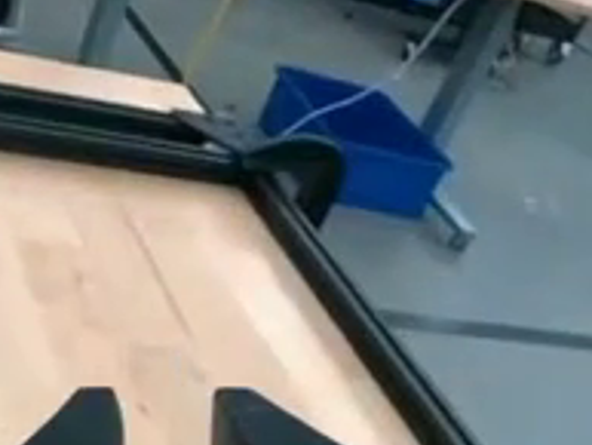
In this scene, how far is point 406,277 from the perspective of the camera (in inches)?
107.09

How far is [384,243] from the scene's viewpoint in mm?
2860

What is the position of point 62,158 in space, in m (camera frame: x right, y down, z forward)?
(-0.164, -0.046, 0.696)

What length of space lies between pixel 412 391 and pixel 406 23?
407.3 cm

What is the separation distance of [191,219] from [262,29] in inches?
128.32

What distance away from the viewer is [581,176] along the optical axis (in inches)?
158.93

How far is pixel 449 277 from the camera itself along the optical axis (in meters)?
2.821

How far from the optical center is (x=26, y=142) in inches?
26.80

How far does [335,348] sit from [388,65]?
350.6 centimetres

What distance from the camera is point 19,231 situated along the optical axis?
0.595 m

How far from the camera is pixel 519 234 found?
3283mm

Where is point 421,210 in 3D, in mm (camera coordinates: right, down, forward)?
(343, -32, 3059)

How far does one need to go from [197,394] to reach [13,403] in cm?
10.7

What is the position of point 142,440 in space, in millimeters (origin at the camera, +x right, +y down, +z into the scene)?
(-74, 105, 478)

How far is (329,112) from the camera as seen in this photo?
2975 millimetres

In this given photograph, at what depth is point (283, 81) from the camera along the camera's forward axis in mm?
3095

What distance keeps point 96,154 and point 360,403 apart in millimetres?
261

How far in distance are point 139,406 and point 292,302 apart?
17.9 centimetres
